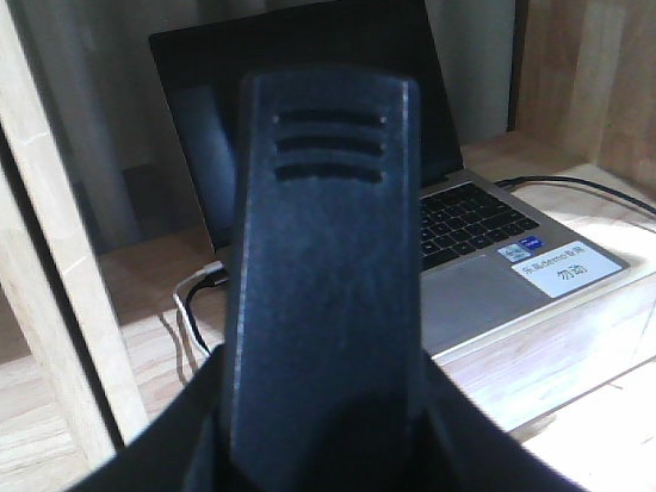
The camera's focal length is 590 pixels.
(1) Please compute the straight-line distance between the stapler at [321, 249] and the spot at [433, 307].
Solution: 41.4 centimetres.
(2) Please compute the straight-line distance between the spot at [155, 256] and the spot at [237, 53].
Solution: 22.4 centimetres.
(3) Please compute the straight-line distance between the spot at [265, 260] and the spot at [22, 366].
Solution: 47.0 centimetres.
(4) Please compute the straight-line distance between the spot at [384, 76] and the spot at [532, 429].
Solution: 57.1 centimetres.
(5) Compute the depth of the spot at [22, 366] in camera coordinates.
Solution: 48.3 centimetres.
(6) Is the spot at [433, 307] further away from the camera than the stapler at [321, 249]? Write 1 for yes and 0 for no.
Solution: 1
